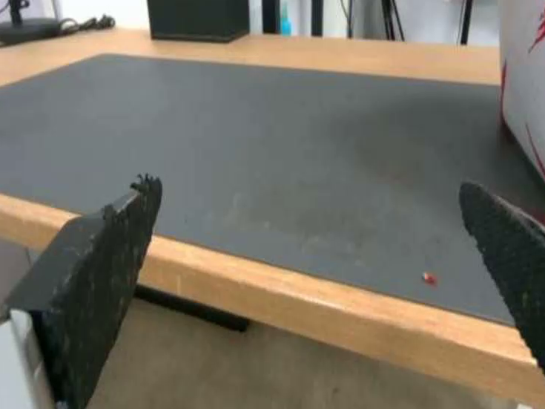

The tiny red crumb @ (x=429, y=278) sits 23.8 cm from the camera.
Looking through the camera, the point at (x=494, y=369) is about 20.5 cm away.
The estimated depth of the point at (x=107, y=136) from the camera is 42.5 cm.
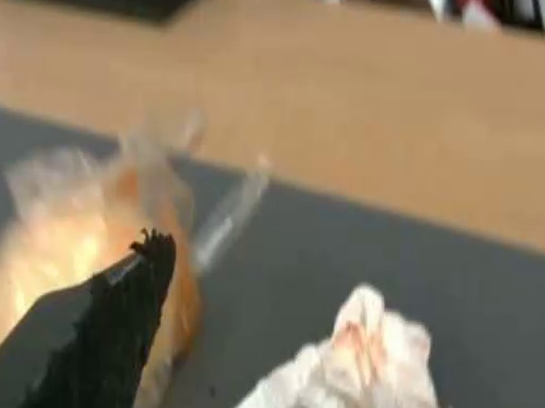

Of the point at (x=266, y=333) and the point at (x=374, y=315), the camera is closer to the point at (x=374, y=315).
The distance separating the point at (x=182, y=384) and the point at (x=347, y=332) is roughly 7.4 cm.
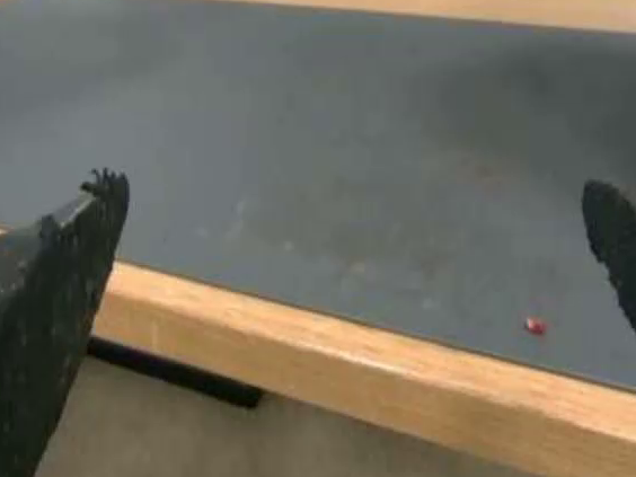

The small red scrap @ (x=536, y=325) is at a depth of 24.4 cm.
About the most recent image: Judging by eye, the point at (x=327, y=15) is 57.8 cm from the camera.
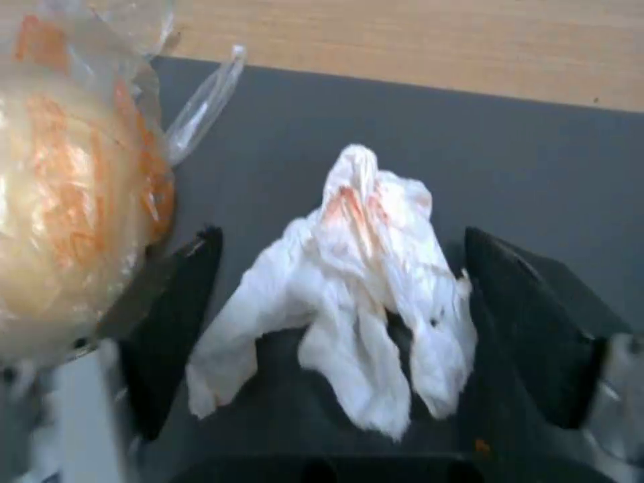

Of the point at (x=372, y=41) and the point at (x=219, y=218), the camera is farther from the point at (x=372, y=41).
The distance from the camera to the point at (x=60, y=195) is 10.1 cm.
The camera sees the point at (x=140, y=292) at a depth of 8.7 cm.
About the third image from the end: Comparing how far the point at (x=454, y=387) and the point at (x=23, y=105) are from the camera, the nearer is the point at (x=454, y=387).
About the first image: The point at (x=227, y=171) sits 34.8 cm from the camera.
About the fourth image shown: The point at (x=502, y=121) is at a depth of 17.9 cm.
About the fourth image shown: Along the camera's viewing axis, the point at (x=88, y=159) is 10.8 cm out.
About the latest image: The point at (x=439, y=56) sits 21.7 cm from the camera.
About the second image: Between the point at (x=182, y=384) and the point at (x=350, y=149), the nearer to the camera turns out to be the point at (x=182, y=384).
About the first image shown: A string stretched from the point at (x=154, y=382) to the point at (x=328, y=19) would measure 150.3 cm.
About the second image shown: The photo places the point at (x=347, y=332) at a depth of 19.9 cm.
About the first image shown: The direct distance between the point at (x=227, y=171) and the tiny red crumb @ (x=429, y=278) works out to 19.4 cm.
